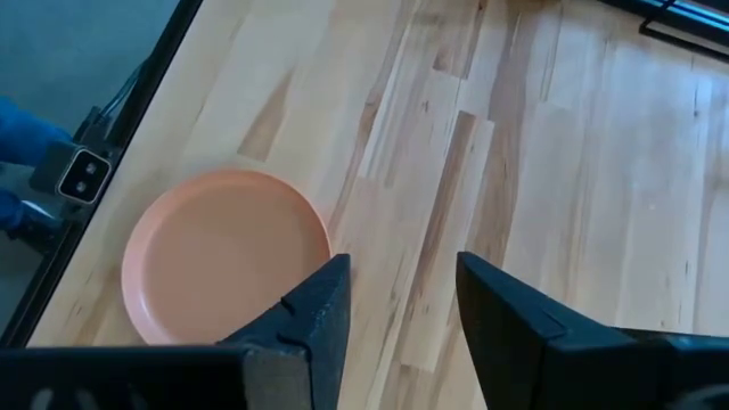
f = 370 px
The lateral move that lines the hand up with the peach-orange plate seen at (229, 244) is 150 mm left.
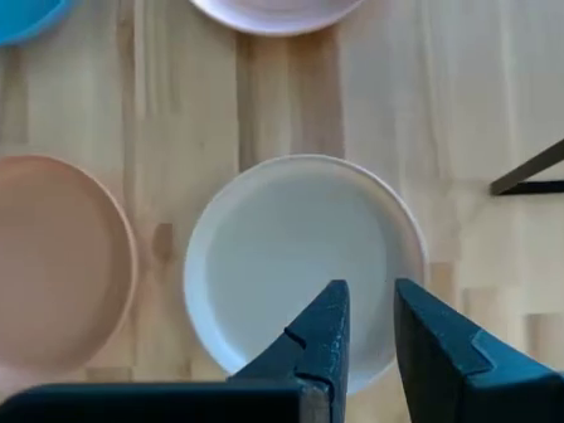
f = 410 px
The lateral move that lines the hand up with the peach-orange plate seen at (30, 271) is 265 mm left.
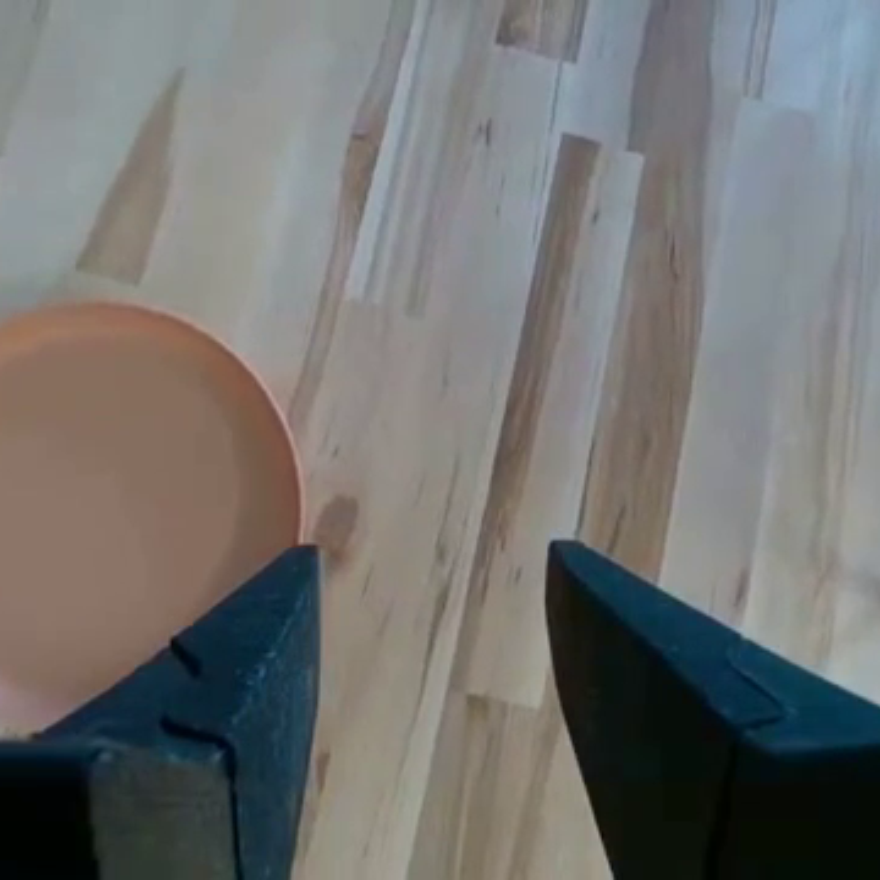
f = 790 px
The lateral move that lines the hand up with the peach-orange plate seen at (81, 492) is 139 mm left.
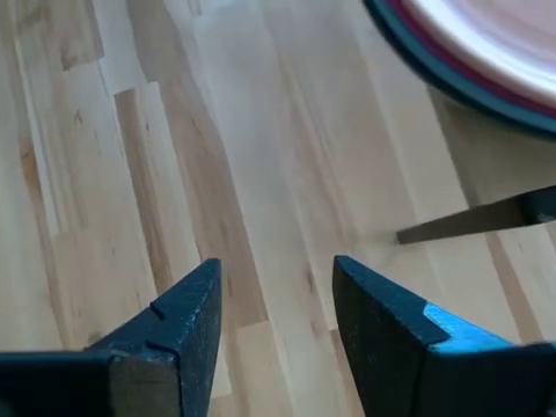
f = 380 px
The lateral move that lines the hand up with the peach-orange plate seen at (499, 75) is 67 mm right.
